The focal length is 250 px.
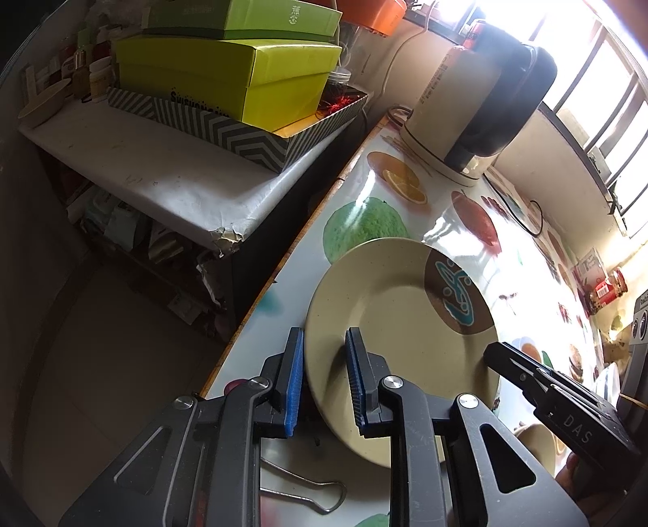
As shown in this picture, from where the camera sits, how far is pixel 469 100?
0.202m

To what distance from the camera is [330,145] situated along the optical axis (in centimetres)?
26.4

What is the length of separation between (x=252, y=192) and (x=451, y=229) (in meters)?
0.193

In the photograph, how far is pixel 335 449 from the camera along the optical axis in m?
0.107

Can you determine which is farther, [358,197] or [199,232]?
[358,197]

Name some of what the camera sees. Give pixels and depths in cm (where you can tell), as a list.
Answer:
- beige plate (389,324): 14.2 cm
- binder clip (308,490)

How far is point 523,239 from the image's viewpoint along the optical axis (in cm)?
29.5

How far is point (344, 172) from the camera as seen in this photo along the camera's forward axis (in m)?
0.218

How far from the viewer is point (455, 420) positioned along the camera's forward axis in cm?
6.0

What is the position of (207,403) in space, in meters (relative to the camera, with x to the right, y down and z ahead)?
(-0.039, 0.045, 0.069)

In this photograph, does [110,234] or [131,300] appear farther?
[131,300]

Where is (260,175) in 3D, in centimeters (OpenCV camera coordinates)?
(-5.0, -7.8, 18.8)

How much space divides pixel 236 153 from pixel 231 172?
2.7 cm

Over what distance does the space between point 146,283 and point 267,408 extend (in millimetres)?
765

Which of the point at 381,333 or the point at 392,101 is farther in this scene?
the point at 392,101

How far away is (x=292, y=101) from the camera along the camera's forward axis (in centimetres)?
20.8

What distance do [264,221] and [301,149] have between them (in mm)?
75

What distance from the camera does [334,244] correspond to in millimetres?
170
